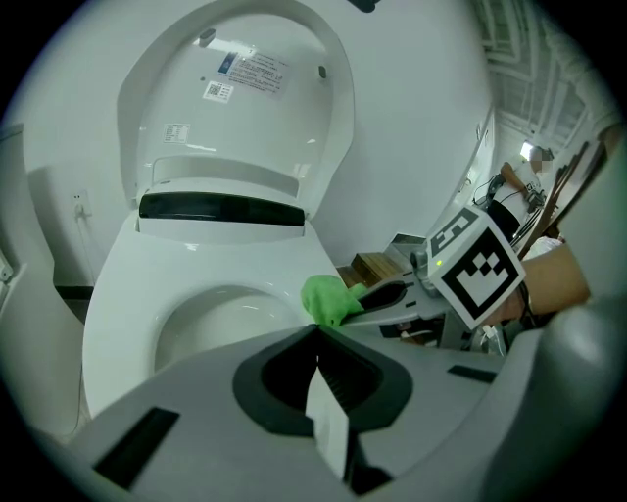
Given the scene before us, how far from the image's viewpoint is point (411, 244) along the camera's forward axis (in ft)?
4.493

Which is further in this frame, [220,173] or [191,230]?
[220,173]

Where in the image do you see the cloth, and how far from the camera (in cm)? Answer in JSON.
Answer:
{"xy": [326, 298], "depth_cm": 16.4}

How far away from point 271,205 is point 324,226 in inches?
16.89

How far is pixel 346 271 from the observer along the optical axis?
998 millimetres

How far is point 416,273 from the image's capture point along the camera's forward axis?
0.471 feet

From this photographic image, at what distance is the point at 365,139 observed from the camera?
0.463 metres

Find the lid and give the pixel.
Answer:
[235,88]

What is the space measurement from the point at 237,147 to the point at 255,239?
0.614 ft

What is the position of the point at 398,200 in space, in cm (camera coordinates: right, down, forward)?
(51.6, -31.1, 80.0)

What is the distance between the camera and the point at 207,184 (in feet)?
0.743

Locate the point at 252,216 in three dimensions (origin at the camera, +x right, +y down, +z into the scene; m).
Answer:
(-0.104, -0.061, 0.238)

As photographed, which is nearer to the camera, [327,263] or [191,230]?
[191,230]

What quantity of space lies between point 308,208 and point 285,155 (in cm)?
13.0

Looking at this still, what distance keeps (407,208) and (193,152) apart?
1.124m

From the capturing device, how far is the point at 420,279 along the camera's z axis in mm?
129

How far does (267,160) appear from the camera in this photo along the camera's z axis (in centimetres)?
27.3

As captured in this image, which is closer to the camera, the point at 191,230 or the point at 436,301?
the point at 436,301

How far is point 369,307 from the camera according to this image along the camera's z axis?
18.8 centimetres
